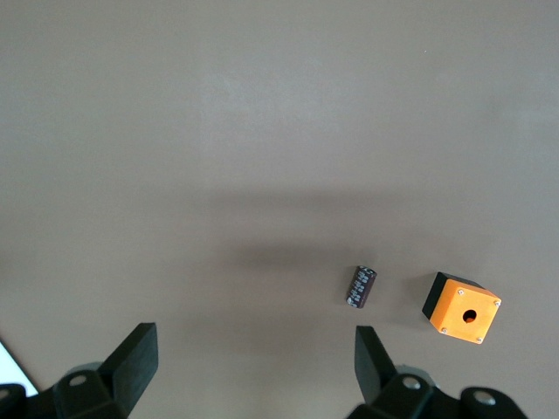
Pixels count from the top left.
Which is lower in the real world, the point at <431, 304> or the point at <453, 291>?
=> Of the point at <431, 304> and the point at <453, 291>, the point at <431, 304> is lower.
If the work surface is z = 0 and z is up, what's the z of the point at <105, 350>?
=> The point at <105, 350> is 0 millimetres above the work surface.
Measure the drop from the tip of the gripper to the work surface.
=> The fingertips are 368 millimetres off the work surface.
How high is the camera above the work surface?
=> The camera is 516 millimetres above the work surface.
